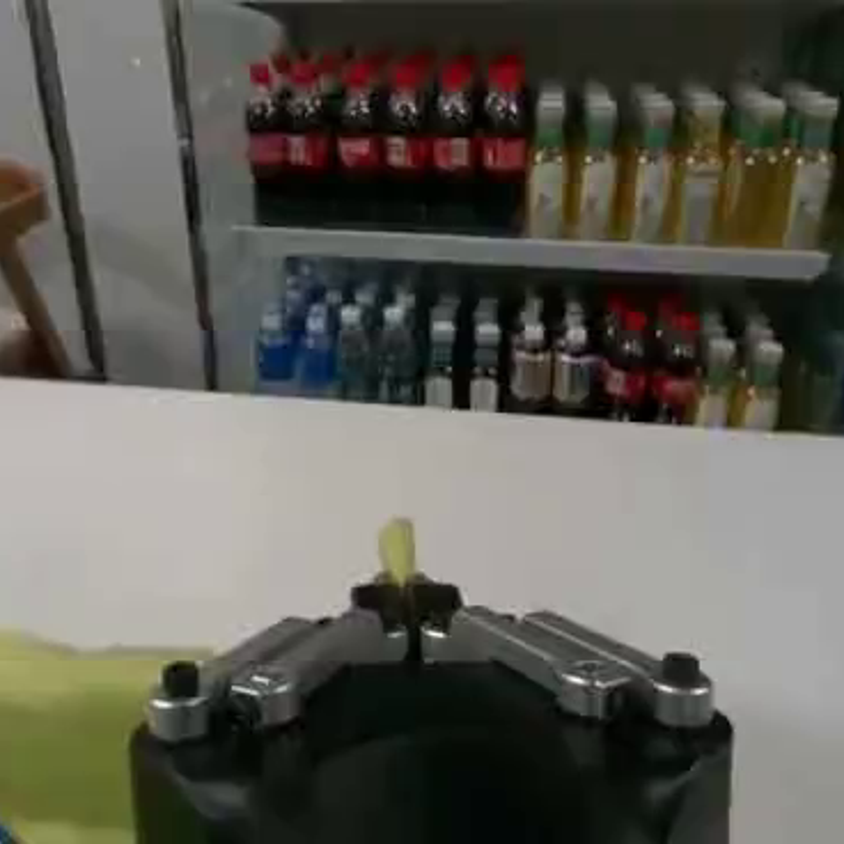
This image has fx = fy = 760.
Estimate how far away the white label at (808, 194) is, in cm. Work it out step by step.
Actual size ~ 11.9 cm
Opposite edges: (798, 248), (815, 160)
Size in the image = sqrt((815 - 798)**2 + (248 - 160)**2) = 90 px
Distance = focal length * actual size / size in the image = 760 * 11.9 / 90 = 100.5 cm
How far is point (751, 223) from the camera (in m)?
1.103
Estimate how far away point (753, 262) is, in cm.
108.8
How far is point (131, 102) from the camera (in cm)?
174.5
